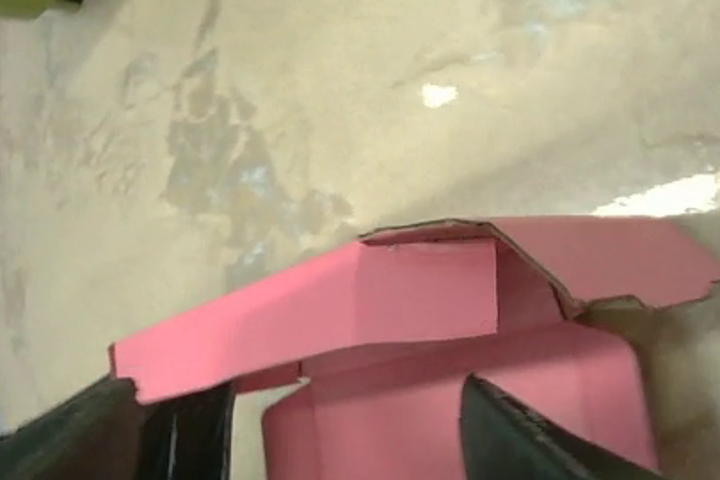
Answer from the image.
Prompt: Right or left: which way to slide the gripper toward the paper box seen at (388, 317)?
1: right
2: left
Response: 1

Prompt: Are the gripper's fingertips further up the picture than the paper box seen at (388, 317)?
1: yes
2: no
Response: 2

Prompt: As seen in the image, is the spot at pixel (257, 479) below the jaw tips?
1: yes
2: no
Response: 1

